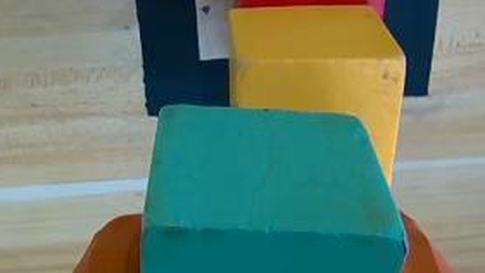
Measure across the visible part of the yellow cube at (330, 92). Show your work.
Physical size ≈ 4.0 cm
Edge pixels: (232, 92), (403, 92)
Size in the image = 403 - 232 = 171 px
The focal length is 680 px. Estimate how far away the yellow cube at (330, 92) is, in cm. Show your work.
Depth = focal length × physical size / size in the image = 680 × 4.0 / 171 = 15.9 cm
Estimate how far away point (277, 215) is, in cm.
10.7
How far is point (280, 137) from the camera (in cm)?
12.3
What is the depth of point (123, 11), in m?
0.227
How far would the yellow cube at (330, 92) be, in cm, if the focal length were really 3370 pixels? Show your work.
Depth = focal length × physical size / size in the image = 3370 × 4.0 / 171 = 78.8 cm
